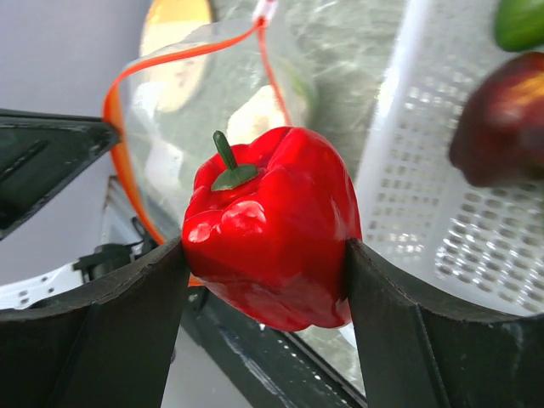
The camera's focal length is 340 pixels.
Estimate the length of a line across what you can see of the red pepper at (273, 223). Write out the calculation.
Real size ≈ 8.8 cm
Endpoints: (260, 321), (286, 126)
Size in pixels = √((286 − 260)² + (321 − 126)²) = 197 px
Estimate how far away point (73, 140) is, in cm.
18.5
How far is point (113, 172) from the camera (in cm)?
73.8
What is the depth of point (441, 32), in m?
0.211
